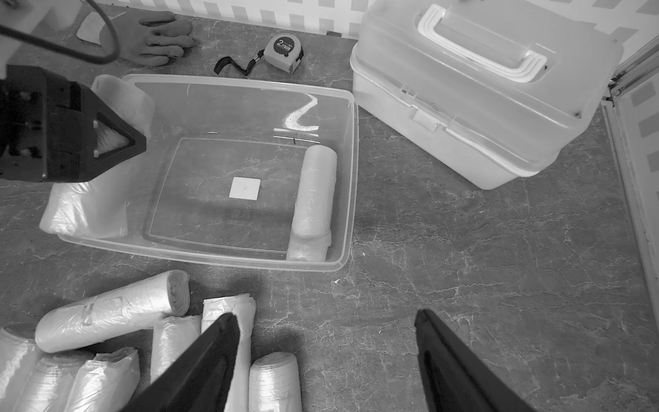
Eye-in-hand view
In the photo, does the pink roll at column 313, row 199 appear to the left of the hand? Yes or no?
Yes
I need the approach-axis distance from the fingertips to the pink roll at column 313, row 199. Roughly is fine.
192 mm
